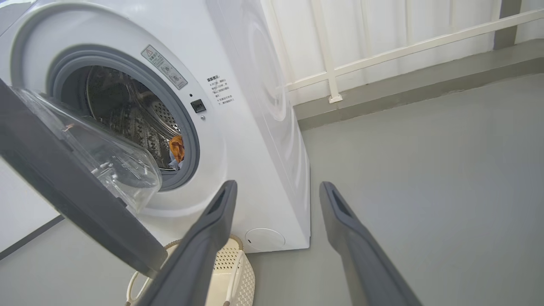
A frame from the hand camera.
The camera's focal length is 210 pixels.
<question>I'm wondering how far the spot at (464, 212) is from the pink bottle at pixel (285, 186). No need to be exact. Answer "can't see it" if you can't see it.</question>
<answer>can't see it</answer>
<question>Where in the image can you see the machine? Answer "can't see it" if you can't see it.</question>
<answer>(255, 128)</answer>
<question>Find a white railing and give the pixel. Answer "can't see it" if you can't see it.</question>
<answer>(385, 56)</answer>
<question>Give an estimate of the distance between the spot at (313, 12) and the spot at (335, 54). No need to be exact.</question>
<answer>Straight-line distance, the spot at (313, 12) to the spot at (335, 54): 0.21 m.</answer>
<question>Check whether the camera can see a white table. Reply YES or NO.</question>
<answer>NO</answer>
